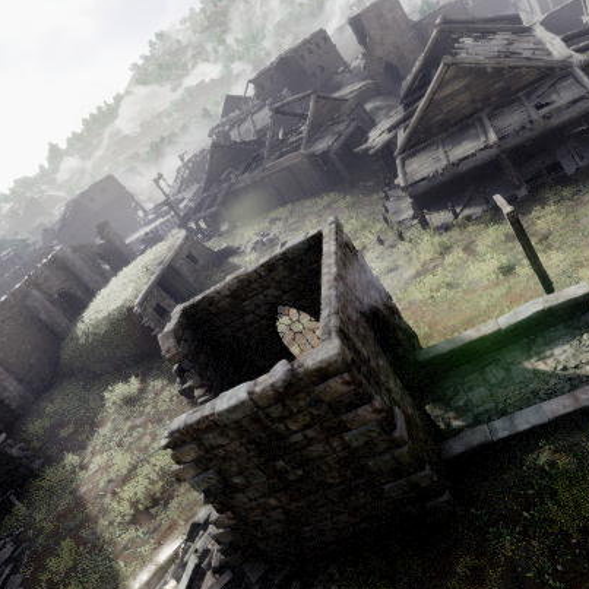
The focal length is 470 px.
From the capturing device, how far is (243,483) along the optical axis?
10233 mm

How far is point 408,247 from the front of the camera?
2271 centimetres

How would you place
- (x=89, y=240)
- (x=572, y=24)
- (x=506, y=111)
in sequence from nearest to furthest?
(x=506, y=111) < (x=572, y=24) < (x=89, y=240)

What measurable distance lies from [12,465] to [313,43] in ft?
199

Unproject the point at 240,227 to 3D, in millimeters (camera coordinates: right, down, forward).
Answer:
(-4510, -5863, 39159)

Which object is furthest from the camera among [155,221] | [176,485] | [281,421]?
[155,221]

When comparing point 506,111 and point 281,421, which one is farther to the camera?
point 506,111

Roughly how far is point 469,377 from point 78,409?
18629mm

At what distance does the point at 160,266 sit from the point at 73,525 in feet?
45.5

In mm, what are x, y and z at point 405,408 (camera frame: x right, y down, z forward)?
(2400, 2375, 10340)

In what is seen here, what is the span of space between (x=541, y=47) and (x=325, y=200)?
1572 cm

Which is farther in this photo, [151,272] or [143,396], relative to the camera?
[151,272]

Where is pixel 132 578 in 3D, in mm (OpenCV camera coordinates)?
(-4597, 7952, 14426)

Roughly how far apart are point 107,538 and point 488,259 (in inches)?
657

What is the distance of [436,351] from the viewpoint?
13.6 m

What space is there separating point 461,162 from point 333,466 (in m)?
16.4

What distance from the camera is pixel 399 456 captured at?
9370 mm

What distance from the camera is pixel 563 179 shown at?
20358 mm

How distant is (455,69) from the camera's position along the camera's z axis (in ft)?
67.3

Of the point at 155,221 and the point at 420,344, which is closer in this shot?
the point at 420,344

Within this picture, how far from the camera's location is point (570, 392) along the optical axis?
10293mm

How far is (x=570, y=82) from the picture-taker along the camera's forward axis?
19276 millimetres

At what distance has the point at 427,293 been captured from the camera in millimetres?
18135
